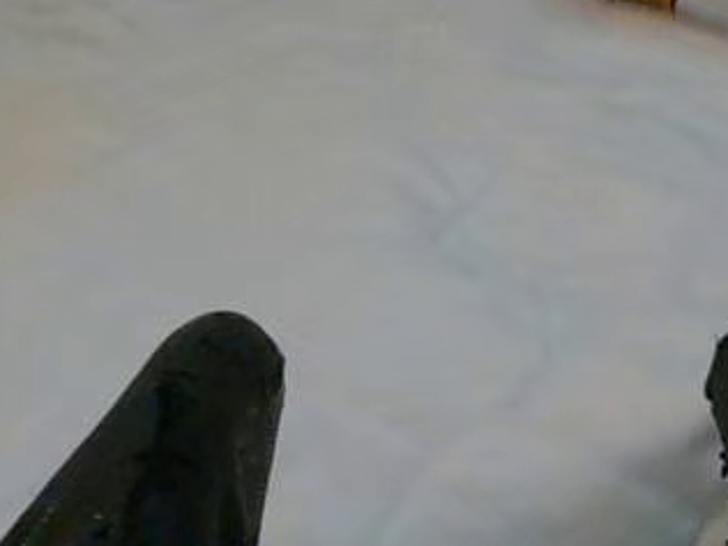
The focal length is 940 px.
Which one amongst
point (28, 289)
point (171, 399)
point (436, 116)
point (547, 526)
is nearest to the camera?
point (171, 399)

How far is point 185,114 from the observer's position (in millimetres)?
634

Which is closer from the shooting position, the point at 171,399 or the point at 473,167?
the point at 171,399

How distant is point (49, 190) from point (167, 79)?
0.509 feet

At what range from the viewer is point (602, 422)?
37.1 cm

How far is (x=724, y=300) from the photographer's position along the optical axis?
413 mm

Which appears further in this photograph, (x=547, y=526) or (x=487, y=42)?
(x=487, y=42)

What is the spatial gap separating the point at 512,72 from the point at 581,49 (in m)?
0.058

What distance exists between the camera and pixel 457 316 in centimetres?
42.9

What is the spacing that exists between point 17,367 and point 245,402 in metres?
0.373

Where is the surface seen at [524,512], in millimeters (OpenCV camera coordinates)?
(62, 93, 357)

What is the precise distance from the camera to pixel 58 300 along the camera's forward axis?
1.555ft

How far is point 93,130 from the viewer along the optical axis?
629 mm

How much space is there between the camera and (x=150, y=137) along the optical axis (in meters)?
0.613

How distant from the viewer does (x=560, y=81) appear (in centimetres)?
60.5

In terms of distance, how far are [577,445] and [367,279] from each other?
14.1 cm

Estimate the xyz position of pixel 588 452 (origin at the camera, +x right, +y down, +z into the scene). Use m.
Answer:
(0.089, 0.071, 0.364)

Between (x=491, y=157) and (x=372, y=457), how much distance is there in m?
0.229

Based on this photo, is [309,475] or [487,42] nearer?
[309,475]

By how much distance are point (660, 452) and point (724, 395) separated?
0.924ft

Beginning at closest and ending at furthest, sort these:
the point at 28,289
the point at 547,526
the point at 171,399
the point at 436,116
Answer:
the point at 171,399 → the point at 547,526 → the point at 28,289 → the point at 436,116

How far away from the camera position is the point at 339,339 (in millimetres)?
425

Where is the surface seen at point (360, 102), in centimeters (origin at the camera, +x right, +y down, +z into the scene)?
(-0.1, -11.2, 61.9)
